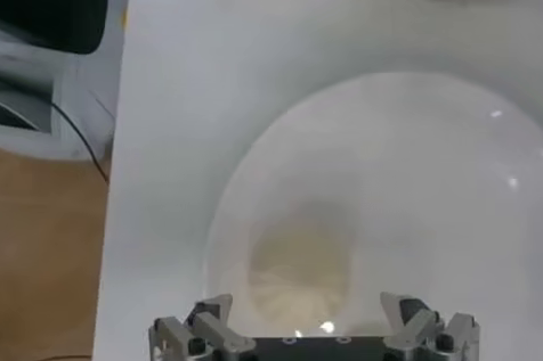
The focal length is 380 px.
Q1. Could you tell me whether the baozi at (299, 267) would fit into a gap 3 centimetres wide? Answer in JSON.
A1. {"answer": false}

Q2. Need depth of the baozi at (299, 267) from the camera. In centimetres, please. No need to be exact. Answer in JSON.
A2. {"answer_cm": 29}

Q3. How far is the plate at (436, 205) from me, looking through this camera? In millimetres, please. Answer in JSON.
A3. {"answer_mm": 306}

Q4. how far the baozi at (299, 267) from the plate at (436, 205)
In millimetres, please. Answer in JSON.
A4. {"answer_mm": 122}

